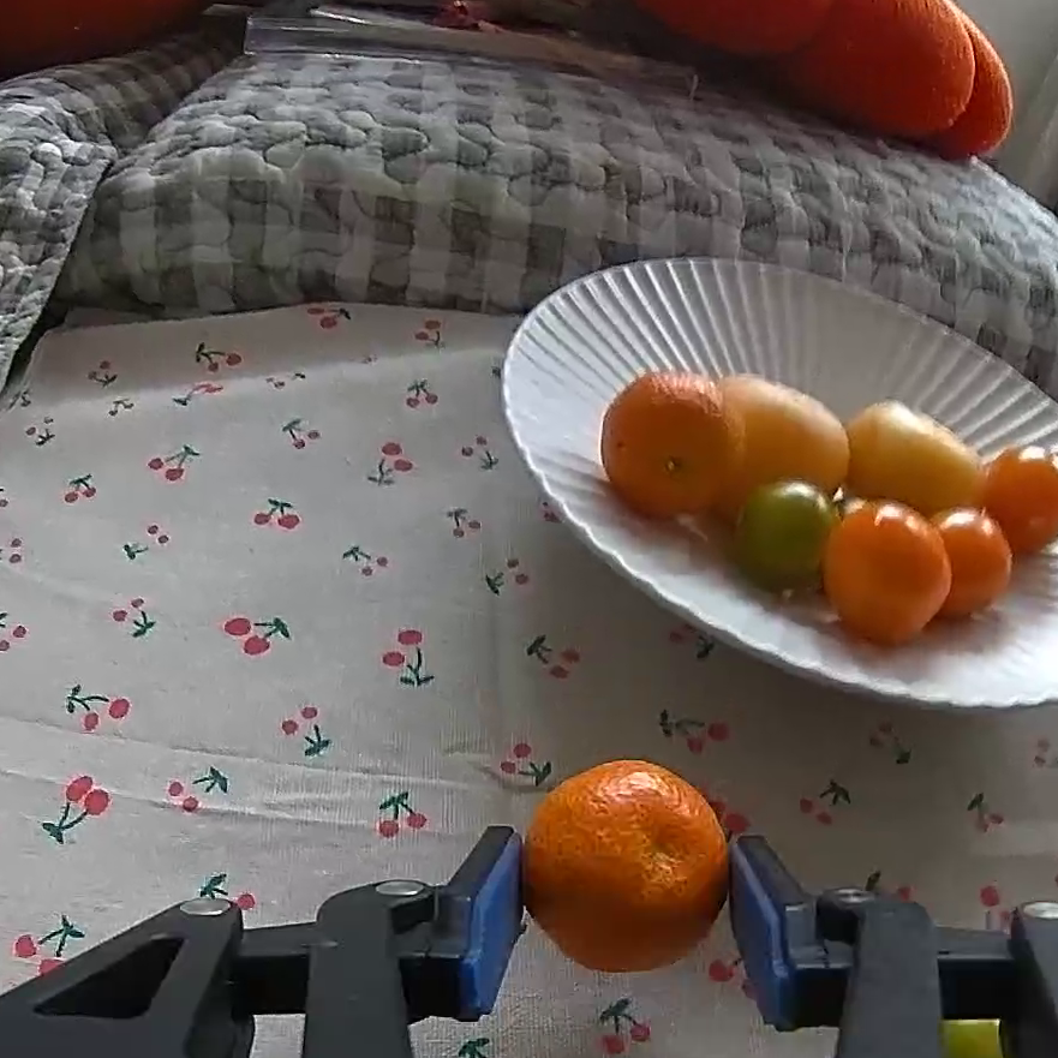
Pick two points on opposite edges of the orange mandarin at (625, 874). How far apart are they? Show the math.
True size ≈ 3.6 cm
Edge pixels: (625, 759), (625, 972)
Size in the image = 972 - 759 = 213 px
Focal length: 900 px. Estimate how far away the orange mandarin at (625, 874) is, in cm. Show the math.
Depth = focal length · true size / size in the image = 900 · 3.6 / 213 = 15.2 cm
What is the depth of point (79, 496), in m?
0.237
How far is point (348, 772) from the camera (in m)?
0.200
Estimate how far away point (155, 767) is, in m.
0.188
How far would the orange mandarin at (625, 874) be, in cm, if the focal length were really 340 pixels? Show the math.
Depth = focal length · true size / size in the image = 340 · 3.6 / 213 = 5.7 cm
